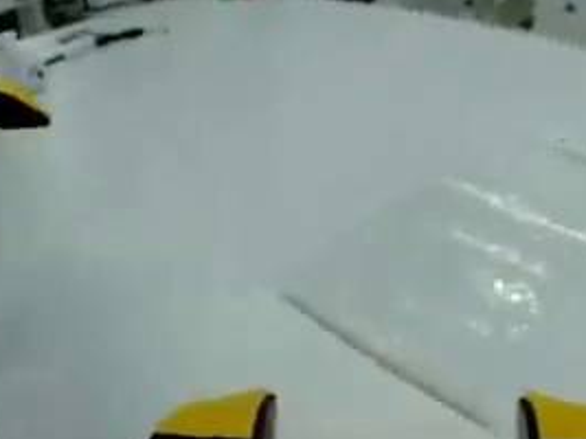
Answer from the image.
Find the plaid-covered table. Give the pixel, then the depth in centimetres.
can't see any plaid-covered table
